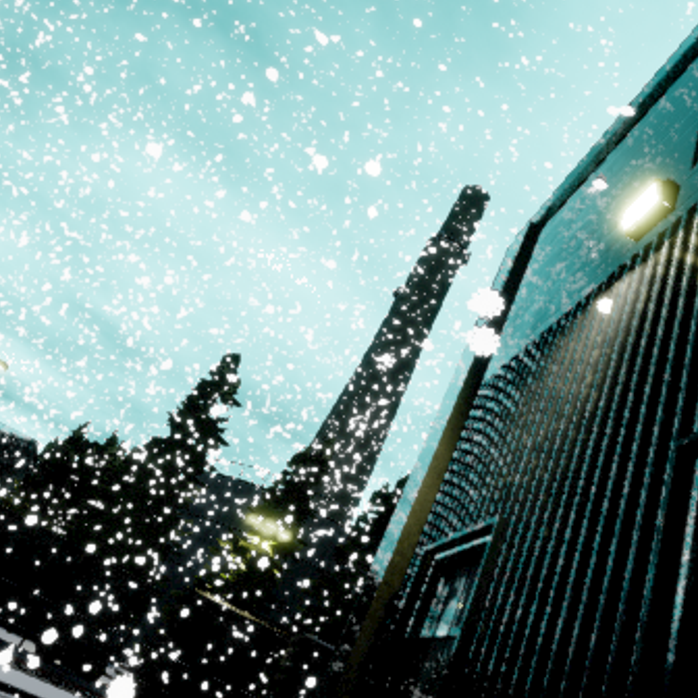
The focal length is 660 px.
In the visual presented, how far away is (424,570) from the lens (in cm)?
600

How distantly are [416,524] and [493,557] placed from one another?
6.94ft

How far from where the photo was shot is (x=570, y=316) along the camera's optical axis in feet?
18.0

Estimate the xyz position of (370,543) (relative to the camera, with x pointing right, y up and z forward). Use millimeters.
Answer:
(1829, -12167, 44646)

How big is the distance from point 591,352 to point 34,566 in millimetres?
32126

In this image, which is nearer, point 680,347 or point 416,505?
point 680,347

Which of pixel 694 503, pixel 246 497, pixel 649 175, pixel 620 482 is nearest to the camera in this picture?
pixel 694 503

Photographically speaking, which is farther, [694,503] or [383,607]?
[383,607]

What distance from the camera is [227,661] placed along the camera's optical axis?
3412 cm

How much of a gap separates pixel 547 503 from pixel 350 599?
134ft

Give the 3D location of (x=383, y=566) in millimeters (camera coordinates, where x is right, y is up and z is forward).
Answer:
(388, -2010, 6592)

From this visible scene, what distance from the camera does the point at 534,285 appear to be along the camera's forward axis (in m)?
7.27

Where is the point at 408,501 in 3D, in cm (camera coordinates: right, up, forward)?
(66, -151, 696)

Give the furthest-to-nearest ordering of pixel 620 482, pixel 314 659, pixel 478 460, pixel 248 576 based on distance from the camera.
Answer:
pixel 248 576 → pixel 314 659 → pixel 478 460 → pixel 620 482

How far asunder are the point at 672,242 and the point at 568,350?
1.28m

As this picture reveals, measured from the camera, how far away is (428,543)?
20.4ft

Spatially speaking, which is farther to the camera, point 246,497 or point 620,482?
point 246,497

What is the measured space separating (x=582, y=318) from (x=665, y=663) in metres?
3.08

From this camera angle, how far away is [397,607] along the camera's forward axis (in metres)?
6.17

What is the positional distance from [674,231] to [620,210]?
1.47m

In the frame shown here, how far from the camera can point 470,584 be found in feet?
16.9

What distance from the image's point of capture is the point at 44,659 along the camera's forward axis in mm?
32483

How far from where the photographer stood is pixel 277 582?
42.9 meters
